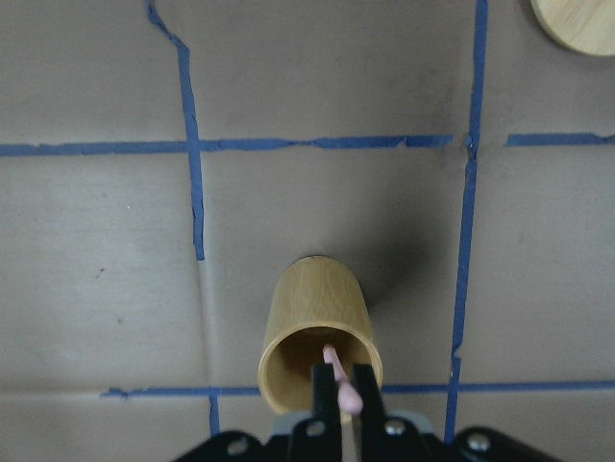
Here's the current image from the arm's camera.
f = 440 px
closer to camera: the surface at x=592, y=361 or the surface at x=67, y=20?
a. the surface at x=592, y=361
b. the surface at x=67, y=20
b
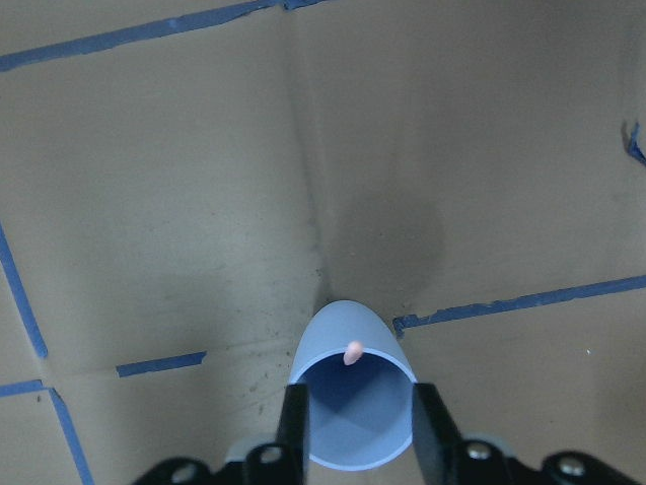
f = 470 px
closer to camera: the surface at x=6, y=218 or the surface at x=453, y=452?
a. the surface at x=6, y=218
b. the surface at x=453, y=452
b
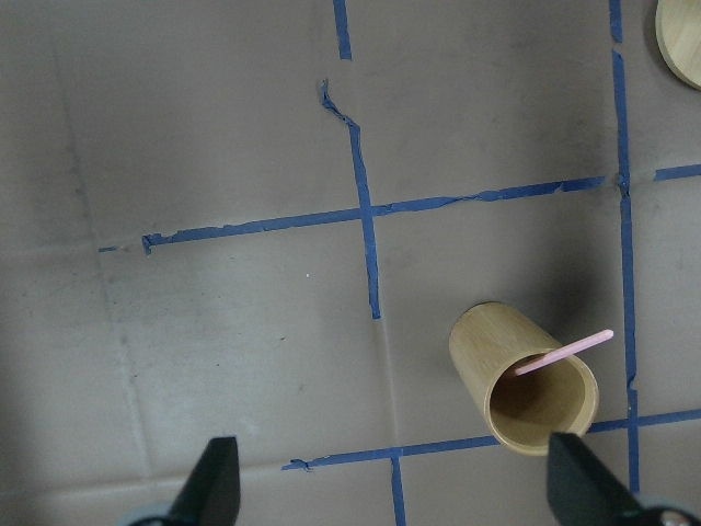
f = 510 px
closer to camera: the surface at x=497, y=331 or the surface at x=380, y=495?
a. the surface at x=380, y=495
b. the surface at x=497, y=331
b
